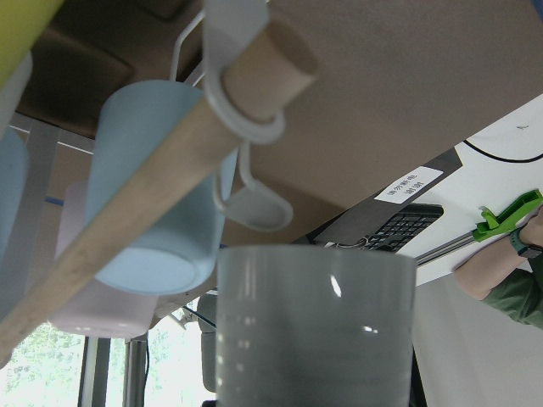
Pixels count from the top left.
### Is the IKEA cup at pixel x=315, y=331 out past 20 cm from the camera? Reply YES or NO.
NO

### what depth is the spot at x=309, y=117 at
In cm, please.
33.0 cm

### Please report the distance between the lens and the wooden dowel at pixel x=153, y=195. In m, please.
0.097 m

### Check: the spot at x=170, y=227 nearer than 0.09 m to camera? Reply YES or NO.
NO

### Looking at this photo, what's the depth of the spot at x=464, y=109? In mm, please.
347 mm

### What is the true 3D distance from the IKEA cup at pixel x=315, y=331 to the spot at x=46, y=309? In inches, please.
4.3 in

